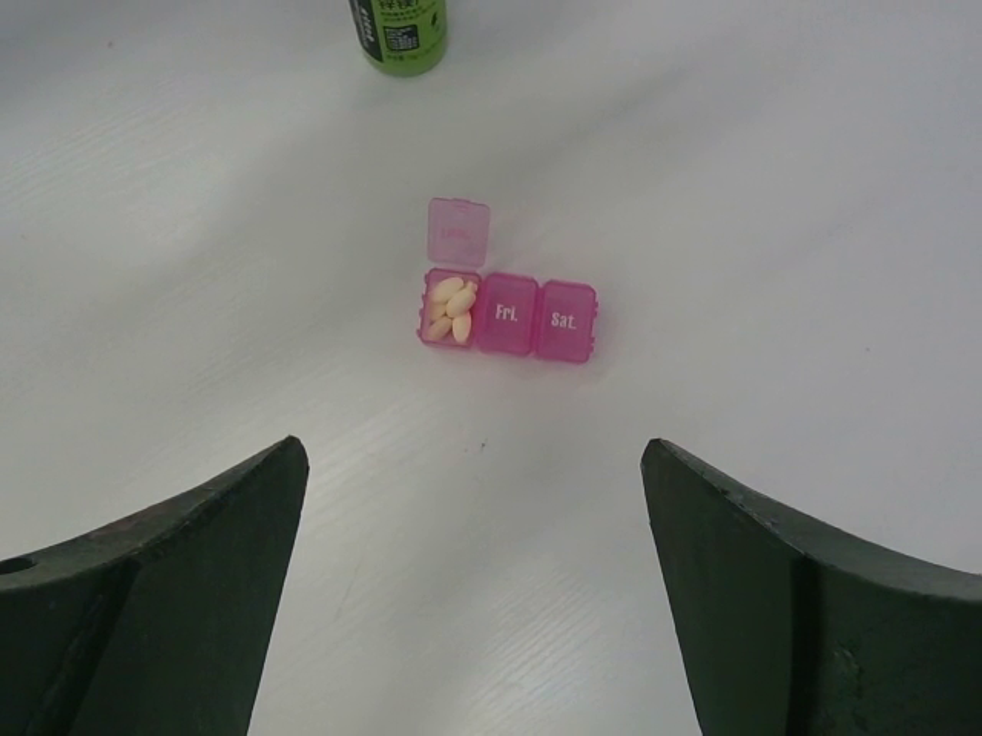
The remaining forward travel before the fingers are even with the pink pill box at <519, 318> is 129 millimeters.
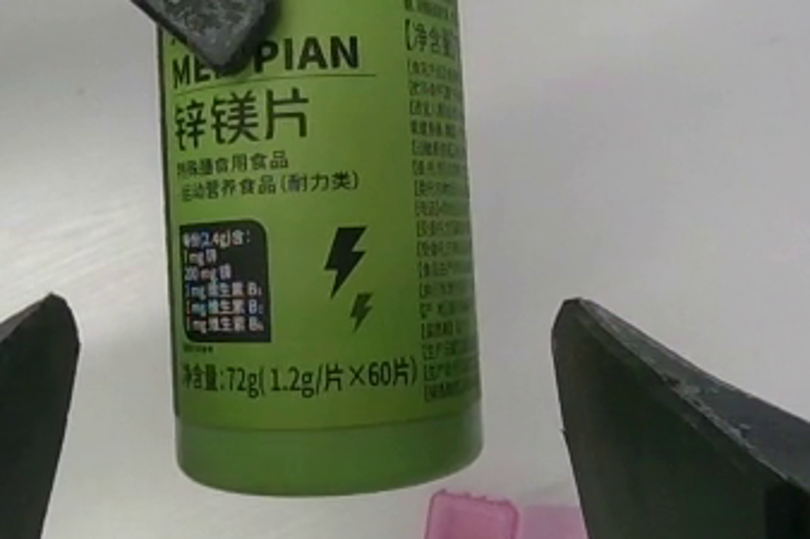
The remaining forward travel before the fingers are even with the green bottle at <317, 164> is 8 millimeters.
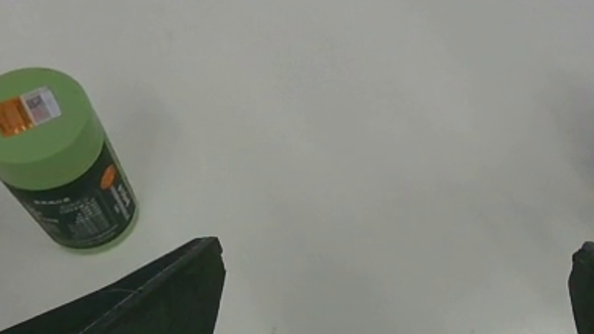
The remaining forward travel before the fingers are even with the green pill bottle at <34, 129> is 96 millimeters.
